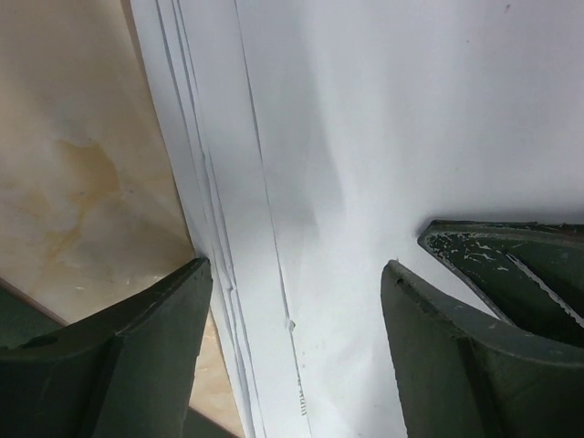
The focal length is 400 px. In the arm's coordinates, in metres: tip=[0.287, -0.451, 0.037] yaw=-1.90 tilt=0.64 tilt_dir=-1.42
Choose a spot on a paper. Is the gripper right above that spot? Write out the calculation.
Paper: at (366, 118)
Where the gripper would land: (267, 246)
Gap right in the picture ~ 0.039 m
Gap up in the picture ~ 0.048 m
Picture right, in the arm's axes = (cos(yaw), sin(yaw)) = (cos(-1.90), sin(-1.90)) = (-0.323, -0.946)
Picture up, in the arm's axes = (-sin(yaw), cos(yaw)) = (0.946, -0.323)
Move = gap right * picture right + gap up * picture up = 0.039 * (-0.323, -0.946) + 0.048 * (0.946, -0.323) = (0.033, -0.052) m
New position = tip + move = (0.287, -0.451) + (0.033, -0.052) = (0.320, -0.503) m
Distance to move = sqrt(0.033**2 + (-0.052)**2) = 0.062 m
Lined up (within 0.02 m)? 0.062 >= 0.02, so no
